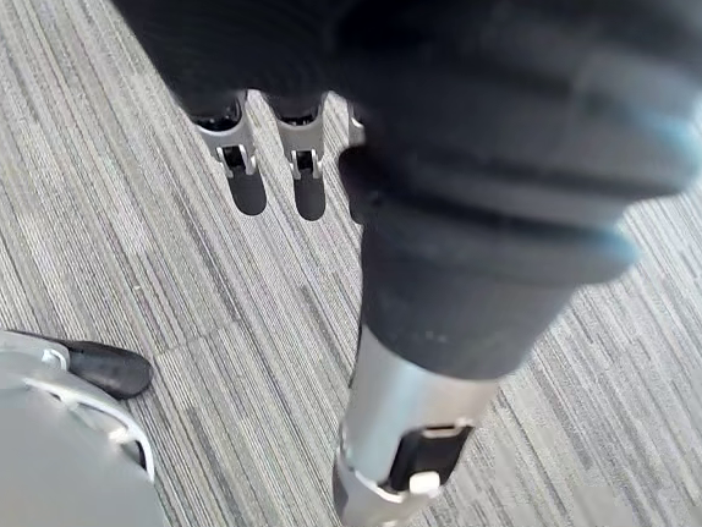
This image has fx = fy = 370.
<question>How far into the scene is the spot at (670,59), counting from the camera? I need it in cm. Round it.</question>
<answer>~4 cm</answer>
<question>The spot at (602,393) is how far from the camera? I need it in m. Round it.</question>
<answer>~0.87 m</answer>
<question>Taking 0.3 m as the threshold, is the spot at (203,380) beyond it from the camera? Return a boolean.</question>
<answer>true</answer>
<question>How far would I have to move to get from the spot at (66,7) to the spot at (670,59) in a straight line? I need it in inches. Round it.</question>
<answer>~35 in</answer>
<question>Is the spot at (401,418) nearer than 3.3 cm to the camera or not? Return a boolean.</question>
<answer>false</answer>
